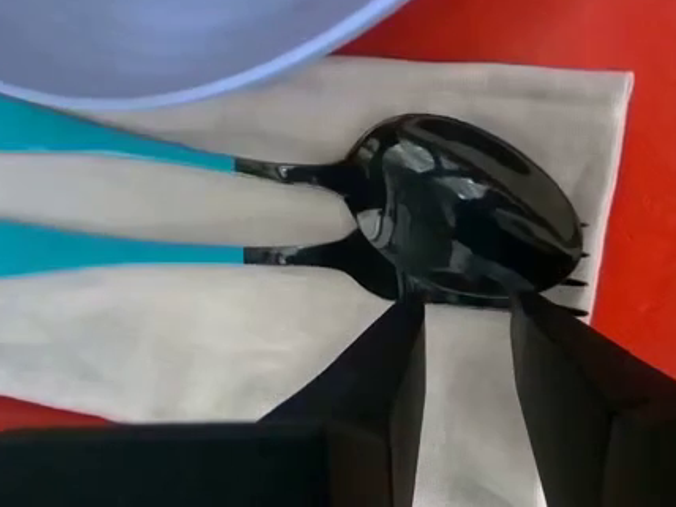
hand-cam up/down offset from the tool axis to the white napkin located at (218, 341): 3.0 centimeters down
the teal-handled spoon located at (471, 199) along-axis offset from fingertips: 1.6 centimeters
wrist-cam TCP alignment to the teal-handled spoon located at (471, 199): 0.2 centimeters to the right / 1.9 centimeters up
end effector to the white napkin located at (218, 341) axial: 3.3 centimeters
